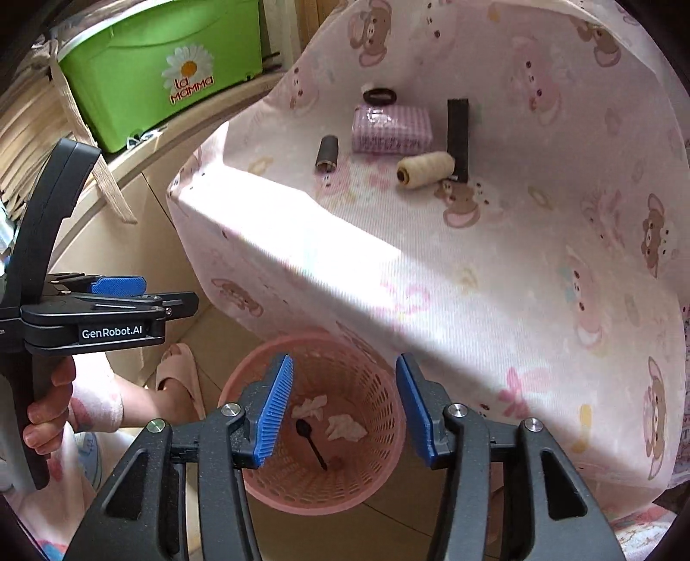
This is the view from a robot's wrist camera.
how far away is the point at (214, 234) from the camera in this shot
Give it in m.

0.193 m

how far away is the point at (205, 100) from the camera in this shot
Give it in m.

0.380 m

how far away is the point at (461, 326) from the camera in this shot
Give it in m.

0.126 m

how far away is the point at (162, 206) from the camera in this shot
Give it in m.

0.391 m

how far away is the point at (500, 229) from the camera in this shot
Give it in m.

0.164 m

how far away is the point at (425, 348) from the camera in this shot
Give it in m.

0.122 m

